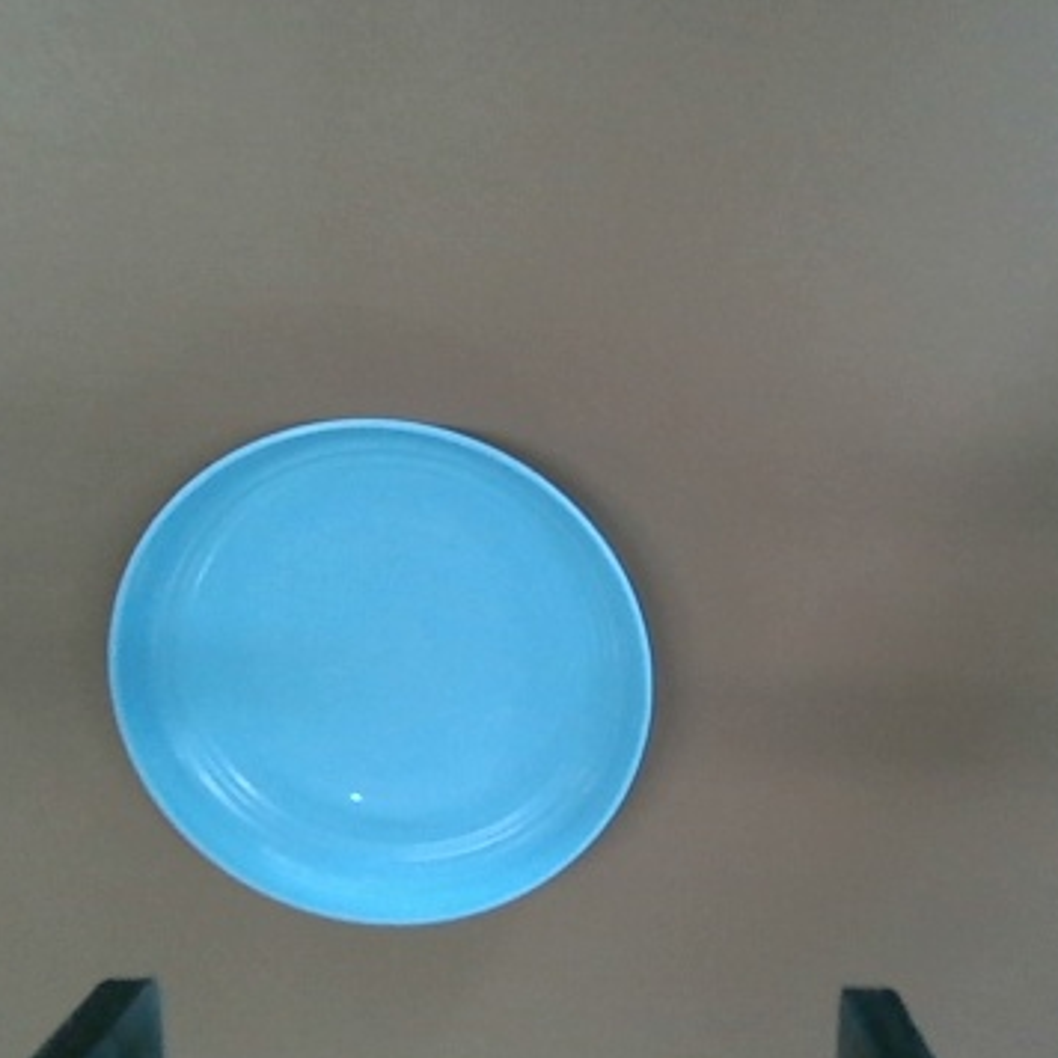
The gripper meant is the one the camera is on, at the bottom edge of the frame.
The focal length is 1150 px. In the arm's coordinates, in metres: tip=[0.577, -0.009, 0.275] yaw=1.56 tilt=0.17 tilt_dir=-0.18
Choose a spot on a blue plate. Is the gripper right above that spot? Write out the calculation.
Blue plate: pixel (384, 652)
Going straight down, the gripper lands at: (570, 560)
Gap right in the picture ≈ -0.071 m
Gap up in the picture ≈ -0.037 m
Picture right, in the arm's axes = (cos(yaw), sin(yaw)) = (cos(1.56), sin(1.56)) = (0.011, 1.000)
Picture up, in the arm's axes = (-sin(yaw), cos(yaw)) = (-1.000, 0.011)
Move = gap right · picture right + gap up · picture up = -0.071 · (0.011, 1.000) + (-0.037) · (-1.000, 0.011) = (0.036, -0.071) m
New position = tip + move = (0.577, -0.009) + (0.036, -0.071) = (0.613, -0.080) m
Length of the move = √(0.036² + (-0.071)²) = 0.080 m
Lined up (within 0.02 m)? 0.080 ≥ 0.02, so no
